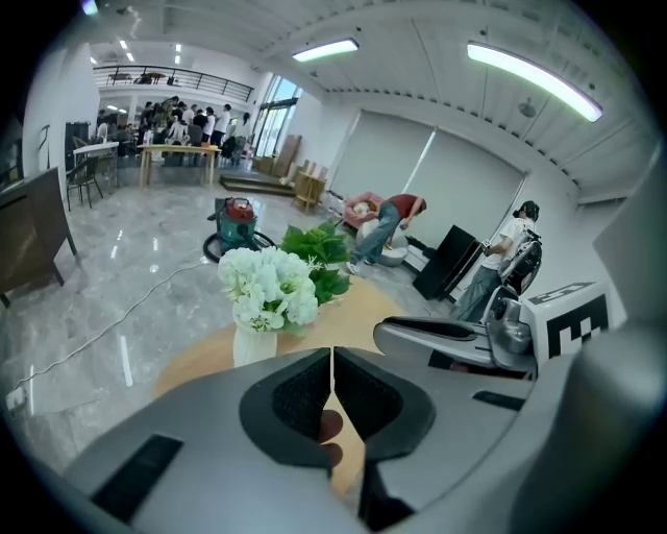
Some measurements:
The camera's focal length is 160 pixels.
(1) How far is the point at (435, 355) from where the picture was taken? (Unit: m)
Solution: The point at (435, 355) sits about 0.095 m away.
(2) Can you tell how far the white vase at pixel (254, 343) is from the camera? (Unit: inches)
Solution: It's roughly 8.8 in from the lens.
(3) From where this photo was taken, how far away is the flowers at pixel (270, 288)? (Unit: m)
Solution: Close to 0.162 m.
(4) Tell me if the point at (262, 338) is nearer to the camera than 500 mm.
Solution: yes
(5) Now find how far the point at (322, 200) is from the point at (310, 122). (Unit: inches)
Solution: My estimate is 92.6 in.
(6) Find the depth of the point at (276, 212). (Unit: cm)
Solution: The point at (276, 212) sits about 252.1 cm away.
